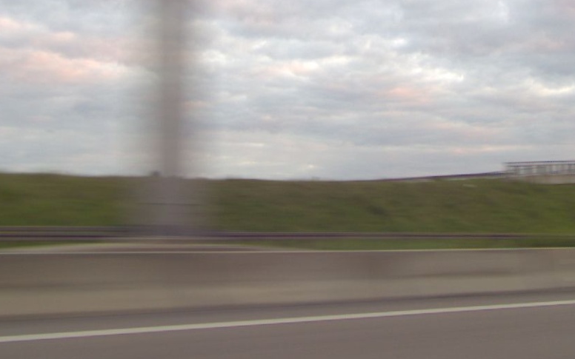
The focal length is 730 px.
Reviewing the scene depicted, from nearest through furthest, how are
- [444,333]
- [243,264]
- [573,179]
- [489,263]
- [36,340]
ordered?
[36,340] → [444,333] → [243,264] → [489,263] → [573,179]

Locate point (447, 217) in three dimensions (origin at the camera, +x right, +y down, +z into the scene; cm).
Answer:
(950, 215, 4311)

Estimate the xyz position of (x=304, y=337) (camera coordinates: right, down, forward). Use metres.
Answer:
(0.21, 1.78, 8.51)

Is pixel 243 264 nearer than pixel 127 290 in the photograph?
No

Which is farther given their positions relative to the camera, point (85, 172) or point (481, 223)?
point (481, 223)

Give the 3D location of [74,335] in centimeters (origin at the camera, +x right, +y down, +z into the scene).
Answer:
(-241, 170, 822)

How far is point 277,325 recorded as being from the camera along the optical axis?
931 cm

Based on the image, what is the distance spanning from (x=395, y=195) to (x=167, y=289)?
1351 inches

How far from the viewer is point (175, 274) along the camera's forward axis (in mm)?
10305

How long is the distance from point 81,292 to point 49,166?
27.1 m

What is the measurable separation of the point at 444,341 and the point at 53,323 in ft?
15.4

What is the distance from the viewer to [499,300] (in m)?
12.3

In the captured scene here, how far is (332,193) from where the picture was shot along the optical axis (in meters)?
41.3

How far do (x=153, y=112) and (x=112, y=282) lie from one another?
2.69m

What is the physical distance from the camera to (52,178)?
112 ft

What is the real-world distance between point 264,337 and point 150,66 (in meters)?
4.93

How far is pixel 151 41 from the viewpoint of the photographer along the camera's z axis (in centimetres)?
1139

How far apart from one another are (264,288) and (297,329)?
182 centimetres

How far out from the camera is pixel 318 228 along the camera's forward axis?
122ft

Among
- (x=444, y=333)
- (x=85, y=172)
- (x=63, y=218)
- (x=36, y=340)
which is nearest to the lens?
(x=36, y=340)

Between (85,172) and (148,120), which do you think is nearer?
(148,120)

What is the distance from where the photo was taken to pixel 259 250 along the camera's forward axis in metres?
11.3

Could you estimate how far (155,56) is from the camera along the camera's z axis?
37.0 feet
